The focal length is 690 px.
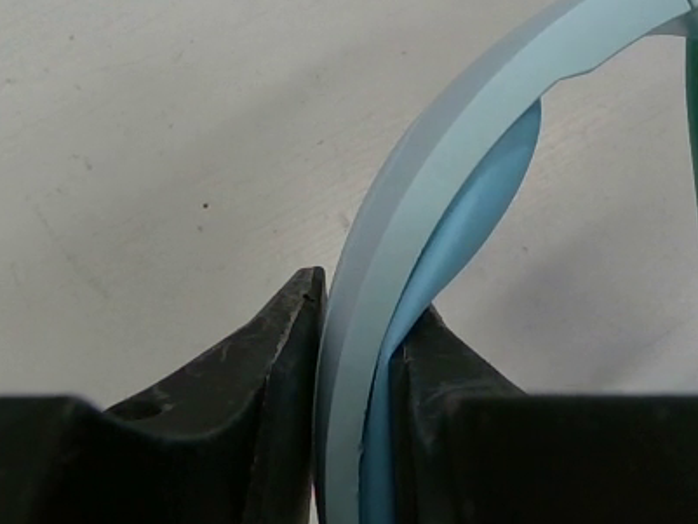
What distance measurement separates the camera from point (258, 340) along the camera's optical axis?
0.338 feet

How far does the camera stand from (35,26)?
0.34 meters

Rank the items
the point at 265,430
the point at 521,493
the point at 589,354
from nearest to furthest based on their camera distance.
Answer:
1. the point at 521,493
2. the point at 265,430
3. the point at 589,354

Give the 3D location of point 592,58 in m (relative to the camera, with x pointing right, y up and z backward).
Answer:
(0.036, 0.030, -0.097)

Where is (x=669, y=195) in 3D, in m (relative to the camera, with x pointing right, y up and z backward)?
(0.161, 0.033, -0.334)

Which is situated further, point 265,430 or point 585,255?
point 585,255

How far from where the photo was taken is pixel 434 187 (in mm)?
99

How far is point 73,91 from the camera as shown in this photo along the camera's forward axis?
1.109ft

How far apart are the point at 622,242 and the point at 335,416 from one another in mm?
270

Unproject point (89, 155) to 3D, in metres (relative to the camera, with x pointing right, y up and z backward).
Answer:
(-0.126, 0.052, -0.336)

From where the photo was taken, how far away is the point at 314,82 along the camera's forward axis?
338 millimetres

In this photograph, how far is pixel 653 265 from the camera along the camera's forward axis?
33.1cm

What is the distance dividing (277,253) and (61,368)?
0.11 meters

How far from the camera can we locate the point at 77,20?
0.34 metres

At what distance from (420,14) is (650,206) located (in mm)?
151

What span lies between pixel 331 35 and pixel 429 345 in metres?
0.27

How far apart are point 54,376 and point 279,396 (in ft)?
0.90

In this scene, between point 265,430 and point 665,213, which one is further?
point 665,213

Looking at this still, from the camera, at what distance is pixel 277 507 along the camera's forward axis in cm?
8.2

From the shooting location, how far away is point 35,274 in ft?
1.09

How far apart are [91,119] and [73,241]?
6.0 cm

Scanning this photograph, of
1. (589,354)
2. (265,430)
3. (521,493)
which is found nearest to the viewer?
(521,493)

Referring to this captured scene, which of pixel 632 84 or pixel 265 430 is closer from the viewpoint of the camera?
pixel 265 430
